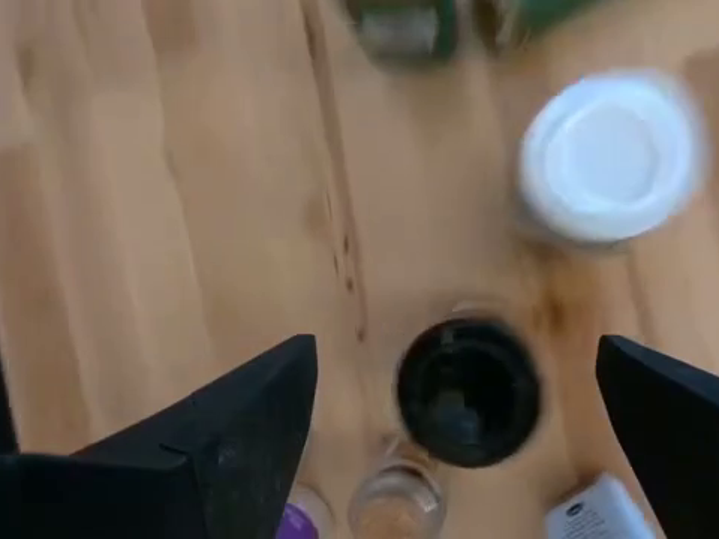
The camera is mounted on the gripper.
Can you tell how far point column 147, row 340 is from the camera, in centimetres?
around 28.6 centimetres
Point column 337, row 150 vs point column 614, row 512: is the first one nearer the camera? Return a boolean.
false
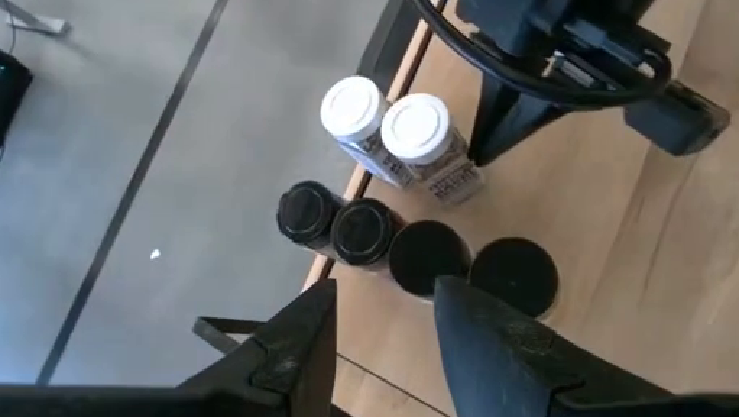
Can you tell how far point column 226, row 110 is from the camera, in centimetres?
around 173.2 centimetres
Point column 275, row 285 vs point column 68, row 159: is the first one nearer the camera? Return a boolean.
true
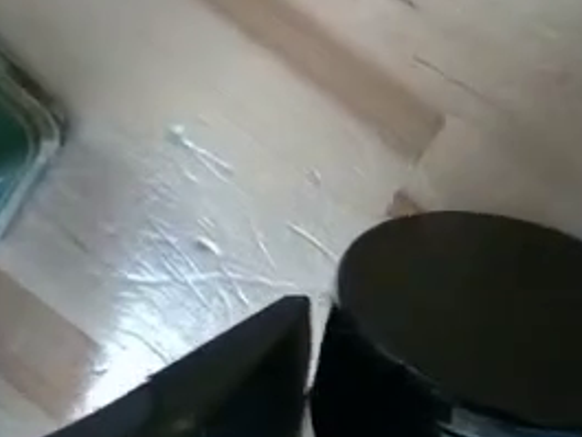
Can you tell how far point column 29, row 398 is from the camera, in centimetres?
around 17.6 centimetres
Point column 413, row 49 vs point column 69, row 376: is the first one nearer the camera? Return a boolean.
true
